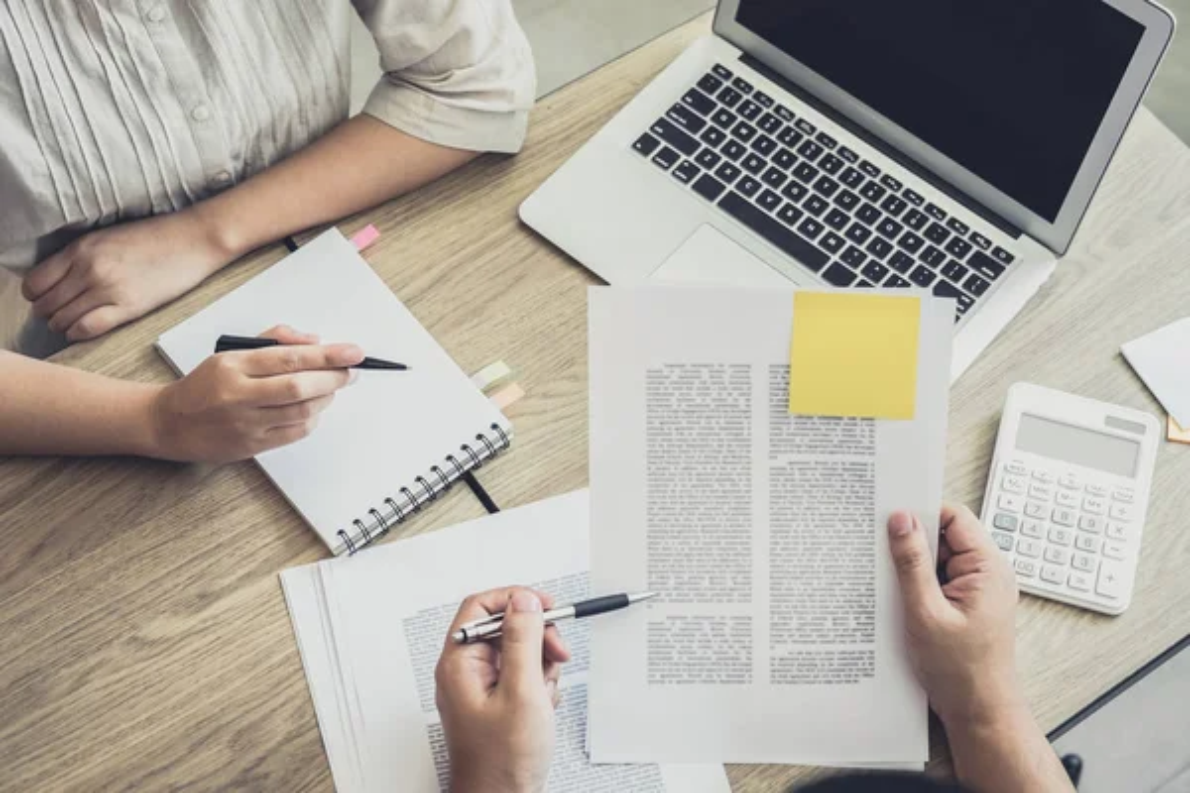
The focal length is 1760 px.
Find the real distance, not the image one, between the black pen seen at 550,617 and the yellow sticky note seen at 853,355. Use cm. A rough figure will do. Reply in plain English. approx 25cm
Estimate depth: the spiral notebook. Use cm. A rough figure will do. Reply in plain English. The spiral notebook sits about 120cm away.
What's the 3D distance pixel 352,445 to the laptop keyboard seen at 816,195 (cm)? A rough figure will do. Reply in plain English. Around 37cm.
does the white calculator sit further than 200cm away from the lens no
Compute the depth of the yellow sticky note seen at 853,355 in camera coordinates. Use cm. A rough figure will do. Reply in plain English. 111cm.
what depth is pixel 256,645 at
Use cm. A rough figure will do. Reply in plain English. Maybe 115cm.
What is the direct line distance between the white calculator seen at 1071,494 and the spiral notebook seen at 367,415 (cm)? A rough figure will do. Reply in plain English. Roughly 48cm in a straight line.
